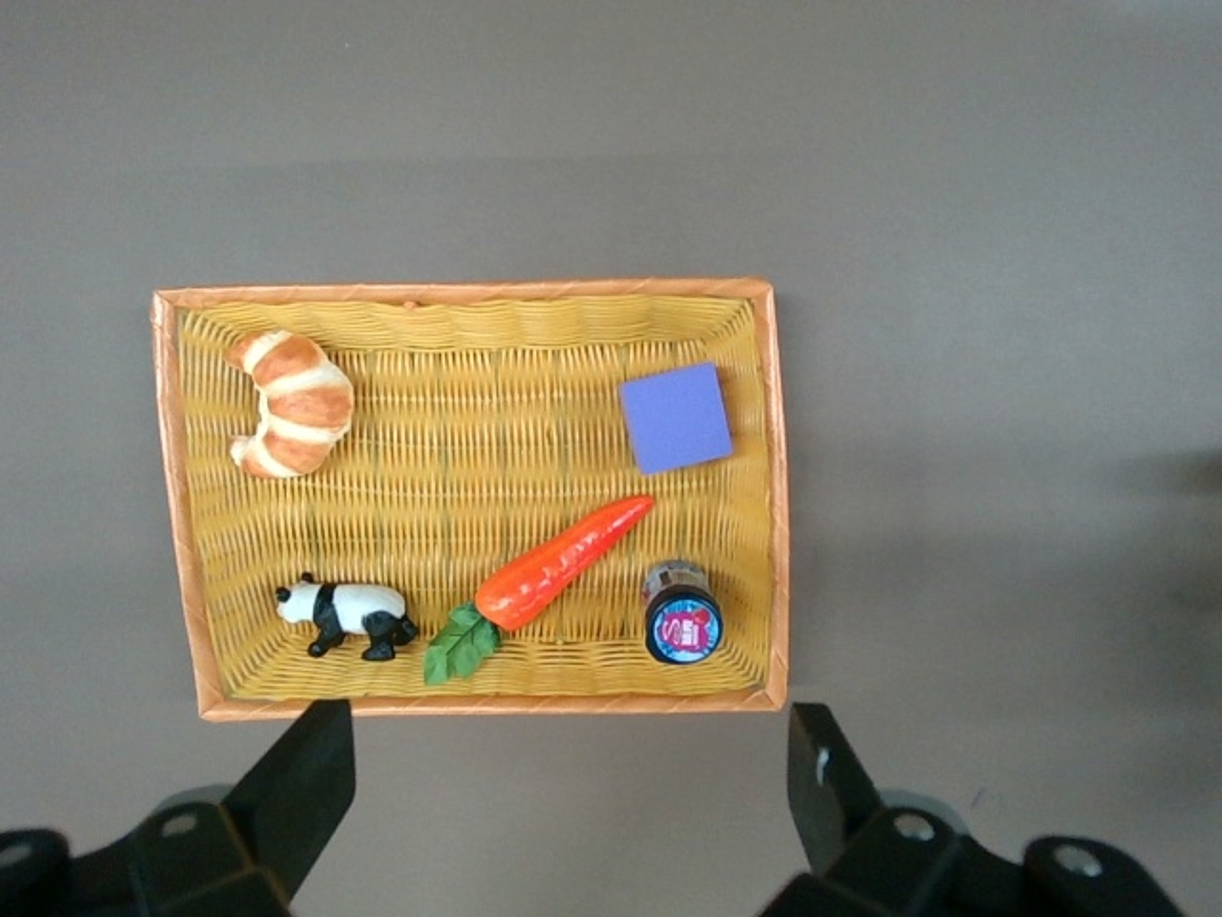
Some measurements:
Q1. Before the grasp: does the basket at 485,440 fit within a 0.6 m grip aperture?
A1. Yes

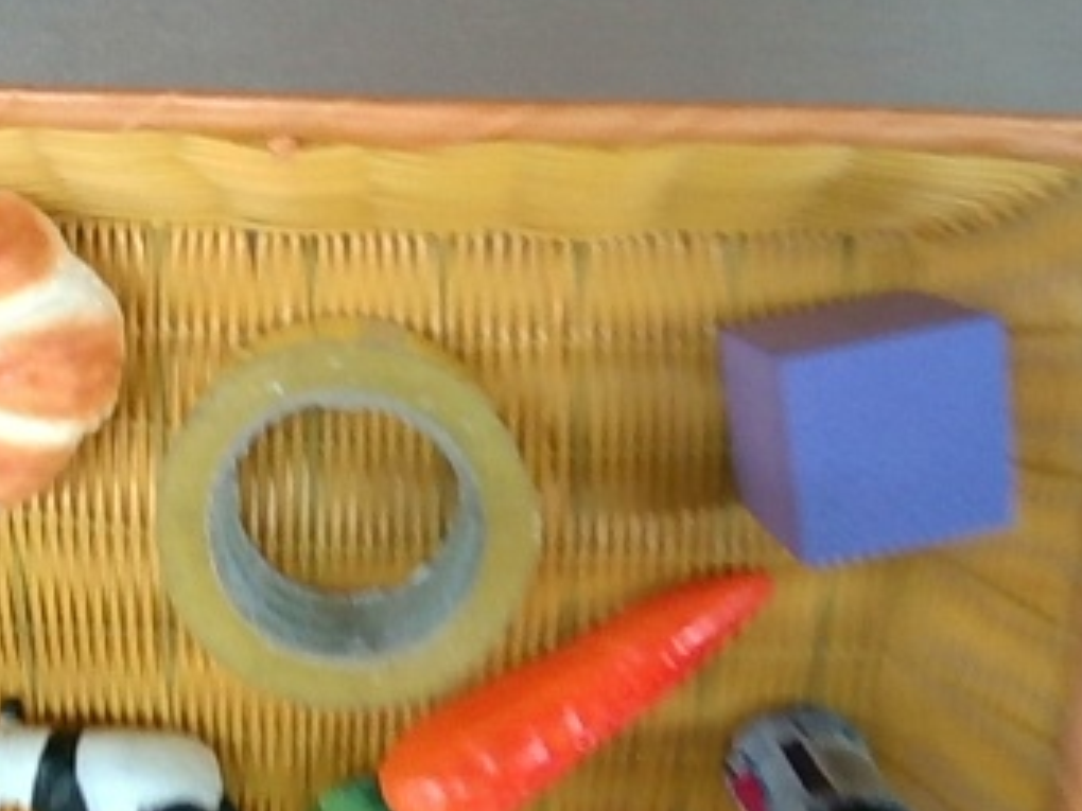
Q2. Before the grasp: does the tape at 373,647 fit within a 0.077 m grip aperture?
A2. No

